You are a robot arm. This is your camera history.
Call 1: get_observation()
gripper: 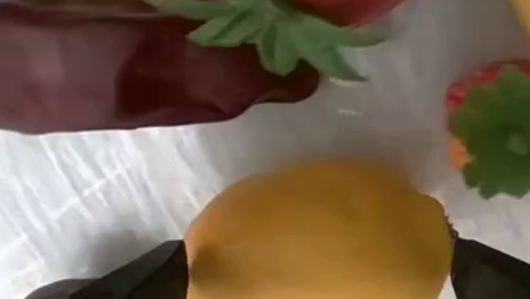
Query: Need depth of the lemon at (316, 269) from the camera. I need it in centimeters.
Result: 9.6
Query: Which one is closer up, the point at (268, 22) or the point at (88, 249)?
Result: point at (268, 22)
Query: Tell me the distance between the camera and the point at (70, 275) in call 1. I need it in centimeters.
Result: 17.8
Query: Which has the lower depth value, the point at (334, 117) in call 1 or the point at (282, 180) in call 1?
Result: point at (282, 180) in call 1
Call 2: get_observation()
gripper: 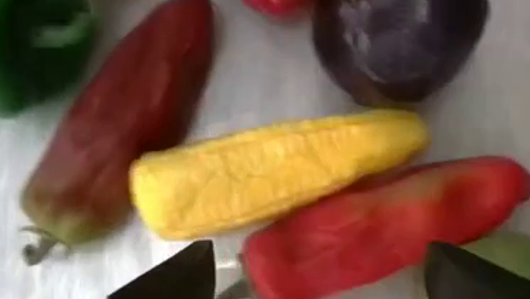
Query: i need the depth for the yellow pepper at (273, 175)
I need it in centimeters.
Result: 16.2
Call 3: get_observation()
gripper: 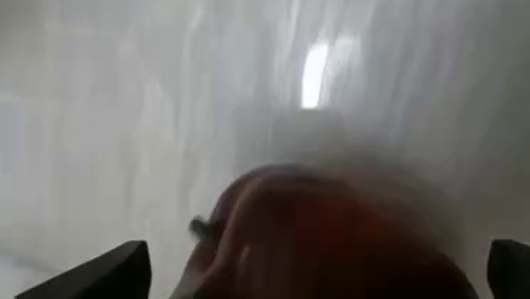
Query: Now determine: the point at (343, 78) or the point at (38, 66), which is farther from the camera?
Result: point at (38, 66)
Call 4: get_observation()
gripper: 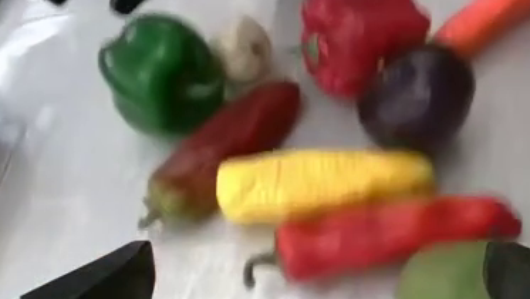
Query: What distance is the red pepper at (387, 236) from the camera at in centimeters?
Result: 21.7
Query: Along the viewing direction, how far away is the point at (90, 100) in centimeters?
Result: 38.9
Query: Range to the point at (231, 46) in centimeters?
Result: 30.8
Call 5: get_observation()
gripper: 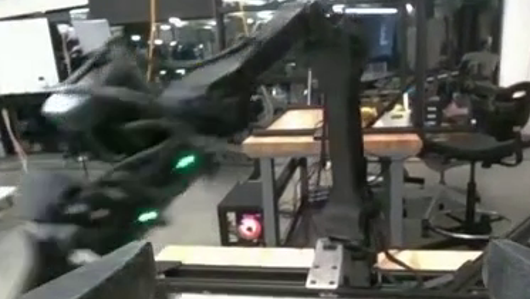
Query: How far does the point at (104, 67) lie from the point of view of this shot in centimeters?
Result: 37.6
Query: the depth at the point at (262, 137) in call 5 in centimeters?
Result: 206.9
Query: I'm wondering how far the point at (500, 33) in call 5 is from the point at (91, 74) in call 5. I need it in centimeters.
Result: 459.6
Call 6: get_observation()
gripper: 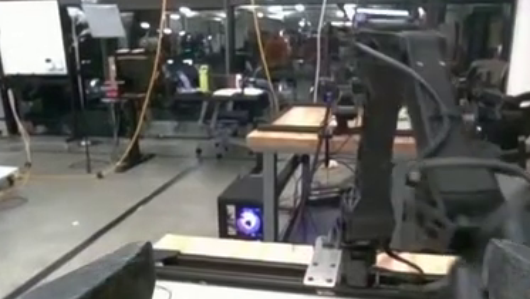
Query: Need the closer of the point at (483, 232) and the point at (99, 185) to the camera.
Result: point at (483, 232)
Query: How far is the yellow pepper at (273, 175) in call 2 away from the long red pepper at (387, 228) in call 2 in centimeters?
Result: 4.4
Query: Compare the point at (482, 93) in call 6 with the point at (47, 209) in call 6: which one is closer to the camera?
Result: point at (482, 93) in call 6
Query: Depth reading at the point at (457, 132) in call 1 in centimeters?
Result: 10.6
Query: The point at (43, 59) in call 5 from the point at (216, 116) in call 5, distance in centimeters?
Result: 450.3
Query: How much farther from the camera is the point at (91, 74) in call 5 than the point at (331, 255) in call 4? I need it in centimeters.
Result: 15.7
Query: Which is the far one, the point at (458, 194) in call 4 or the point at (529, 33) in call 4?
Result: point at (529, 33) in call 4
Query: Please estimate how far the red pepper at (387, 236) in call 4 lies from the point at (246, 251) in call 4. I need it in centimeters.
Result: 8.7
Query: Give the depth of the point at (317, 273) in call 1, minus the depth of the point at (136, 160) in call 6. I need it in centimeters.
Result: -464.5
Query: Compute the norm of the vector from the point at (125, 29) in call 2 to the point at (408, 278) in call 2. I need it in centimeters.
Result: 16.7
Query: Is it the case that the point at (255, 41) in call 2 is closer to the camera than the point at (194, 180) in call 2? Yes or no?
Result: no
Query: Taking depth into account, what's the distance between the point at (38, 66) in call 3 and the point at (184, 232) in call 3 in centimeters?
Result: 7.9
